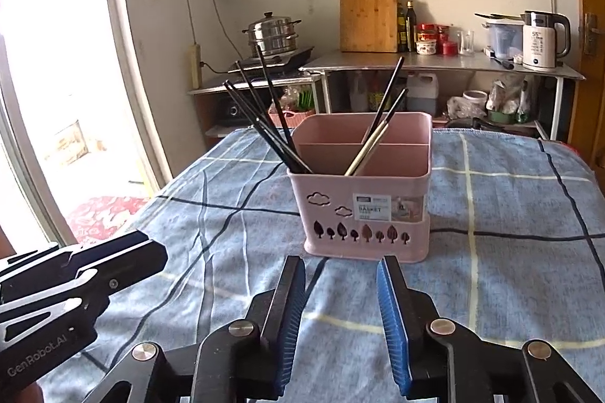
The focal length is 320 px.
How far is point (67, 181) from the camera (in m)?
2.55
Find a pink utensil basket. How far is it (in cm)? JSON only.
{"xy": [371, 215], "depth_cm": 33.8}
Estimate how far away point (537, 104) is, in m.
1.41
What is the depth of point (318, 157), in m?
0.37
